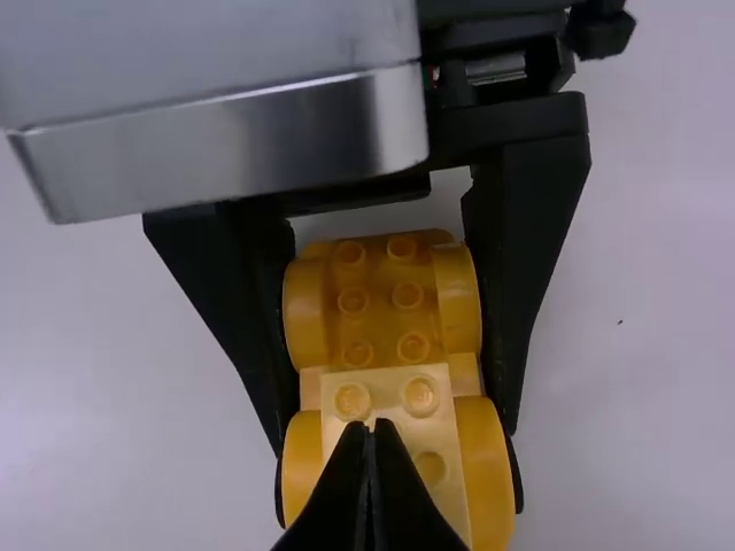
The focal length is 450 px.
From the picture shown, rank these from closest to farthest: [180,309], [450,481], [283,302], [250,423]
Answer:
[450,481], [283,302], [250,423], [180,309]

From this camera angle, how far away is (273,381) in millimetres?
117

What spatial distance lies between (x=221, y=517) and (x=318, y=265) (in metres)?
0.08

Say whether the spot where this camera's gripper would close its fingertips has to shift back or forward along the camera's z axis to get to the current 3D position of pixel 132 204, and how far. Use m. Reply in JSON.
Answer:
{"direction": "back", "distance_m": 0.029}

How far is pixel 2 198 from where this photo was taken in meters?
0.20

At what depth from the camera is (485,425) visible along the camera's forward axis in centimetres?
10.3

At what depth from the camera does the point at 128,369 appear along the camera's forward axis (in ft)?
0.52

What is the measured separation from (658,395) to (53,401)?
199 millimetres

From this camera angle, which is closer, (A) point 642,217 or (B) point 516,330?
(B) point 516,330

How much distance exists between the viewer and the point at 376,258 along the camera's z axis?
11.4 cm

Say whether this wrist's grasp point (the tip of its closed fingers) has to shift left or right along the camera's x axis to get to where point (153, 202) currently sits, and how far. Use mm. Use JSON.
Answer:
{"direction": "left", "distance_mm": 32}

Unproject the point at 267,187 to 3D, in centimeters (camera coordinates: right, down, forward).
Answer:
(-1.4, -1.3, 6.4)

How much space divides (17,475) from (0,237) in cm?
10.6

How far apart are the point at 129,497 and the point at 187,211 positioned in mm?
98

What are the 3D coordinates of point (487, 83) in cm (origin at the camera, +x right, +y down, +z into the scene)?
(2.5, -4.2, 9.5)

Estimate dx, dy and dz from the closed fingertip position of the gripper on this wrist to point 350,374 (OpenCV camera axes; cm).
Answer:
(-0.5, -1.3, 1.0)

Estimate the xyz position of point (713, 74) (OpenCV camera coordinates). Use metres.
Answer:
(0.143, -0.086, 0.186)

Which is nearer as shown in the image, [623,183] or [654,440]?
[654,440]

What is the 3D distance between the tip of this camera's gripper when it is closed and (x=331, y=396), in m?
0.02

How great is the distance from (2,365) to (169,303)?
0.213 ft

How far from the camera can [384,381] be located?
0.340 ft

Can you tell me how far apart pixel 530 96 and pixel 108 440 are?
16.1 cm

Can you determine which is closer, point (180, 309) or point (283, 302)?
point (283, 302)

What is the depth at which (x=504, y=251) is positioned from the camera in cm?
10.1

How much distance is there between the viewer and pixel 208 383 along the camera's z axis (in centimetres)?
15.2

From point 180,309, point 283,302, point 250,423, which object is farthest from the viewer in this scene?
point 180,309

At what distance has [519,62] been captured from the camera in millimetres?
94
